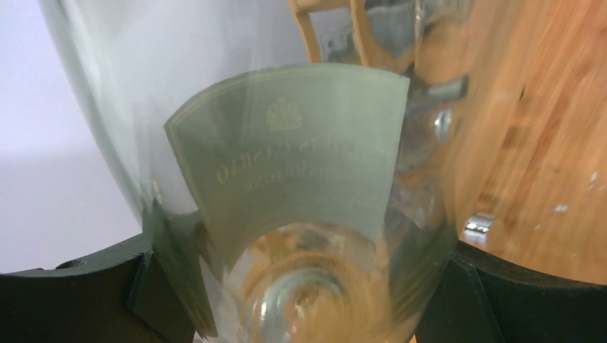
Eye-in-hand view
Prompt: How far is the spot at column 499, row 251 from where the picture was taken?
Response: 13.5 in

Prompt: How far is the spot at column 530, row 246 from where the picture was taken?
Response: 12.7 in

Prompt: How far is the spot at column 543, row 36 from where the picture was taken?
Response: 15.6 in

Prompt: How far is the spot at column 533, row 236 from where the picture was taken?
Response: 12.7 in

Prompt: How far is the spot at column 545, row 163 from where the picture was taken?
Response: 13.4 in

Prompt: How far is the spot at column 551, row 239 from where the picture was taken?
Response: 12.2 in

